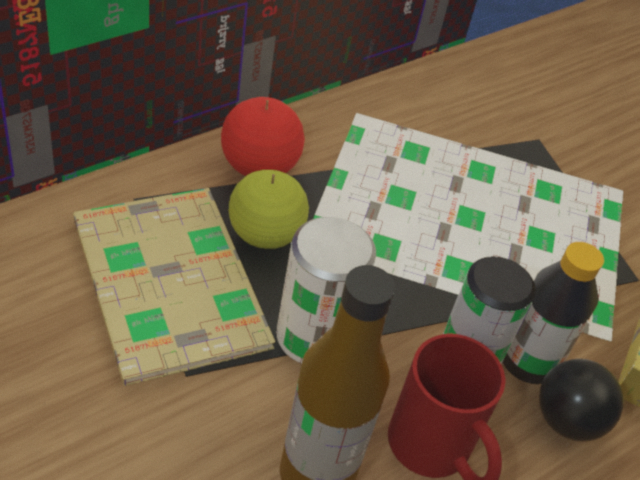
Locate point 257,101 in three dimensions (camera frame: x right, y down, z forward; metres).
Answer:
(-0.060, -0.133, 0.888)

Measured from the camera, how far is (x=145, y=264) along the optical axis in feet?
2.681

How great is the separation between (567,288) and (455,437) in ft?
0.488

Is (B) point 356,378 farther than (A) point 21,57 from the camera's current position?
No

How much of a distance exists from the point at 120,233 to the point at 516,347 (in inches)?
14.35

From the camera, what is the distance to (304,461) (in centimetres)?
65.9

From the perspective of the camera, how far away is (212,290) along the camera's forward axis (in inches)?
31.82

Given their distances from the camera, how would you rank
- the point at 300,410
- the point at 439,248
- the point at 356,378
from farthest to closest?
the point at 439,248 > the point at 300,410 > the point at 356,378

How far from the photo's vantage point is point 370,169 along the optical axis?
0.954 metres

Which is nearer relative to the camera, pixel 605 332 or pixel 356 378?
pixel 356 378

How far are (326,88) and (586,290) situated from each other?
82.2cm

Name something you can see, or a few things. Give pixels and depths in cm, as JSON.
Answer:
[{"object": "ball", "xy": [581, 400], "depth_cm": 72.6}]

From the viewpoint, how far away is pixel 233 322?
2.586ft

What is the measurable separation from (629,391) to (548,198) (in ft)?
0.795

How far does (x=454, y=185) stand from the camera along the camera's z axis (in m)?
0.956

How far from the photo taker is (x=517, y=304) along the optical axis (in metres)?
0.685

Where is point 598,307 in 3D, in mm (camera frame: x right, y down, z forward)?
(262, 63, 870)

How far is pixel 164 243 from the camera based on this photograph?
2.744 feet
